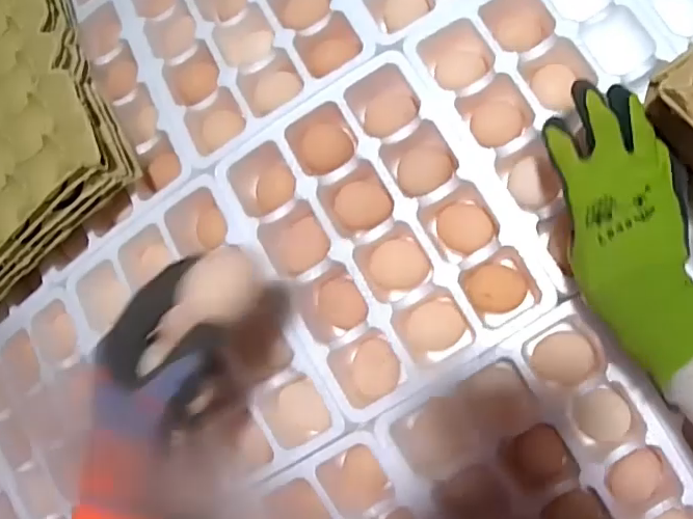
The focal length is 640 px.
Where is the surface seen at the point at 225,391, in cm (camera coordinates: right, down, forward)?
(-10.0, 10.6, 50.8)

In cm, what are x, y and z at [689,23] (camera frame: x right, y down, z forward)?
(26.8, -19.3, 43.0)

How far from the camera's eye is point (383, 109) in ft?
1.651

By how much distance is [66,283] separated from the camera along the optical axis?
555mm

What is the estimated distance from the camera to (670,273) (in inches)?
13.69

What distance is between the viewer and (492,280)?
1.570 ft

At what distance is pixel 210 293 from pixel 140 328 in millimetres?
50

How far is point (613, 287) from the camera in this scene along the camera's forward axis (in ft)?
1.155

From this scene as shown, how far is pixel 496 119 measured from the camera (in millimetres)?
496

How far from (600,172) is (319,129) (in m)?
0.242

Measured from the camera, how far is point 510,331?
1.468ft

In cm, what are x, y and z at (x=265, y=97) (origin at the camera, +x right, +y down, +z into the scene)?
(-7.3, -14.0, 54.3)

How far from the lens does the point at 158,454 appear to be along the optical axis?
334mm

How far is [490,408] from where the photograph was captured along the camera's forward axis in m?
0.477
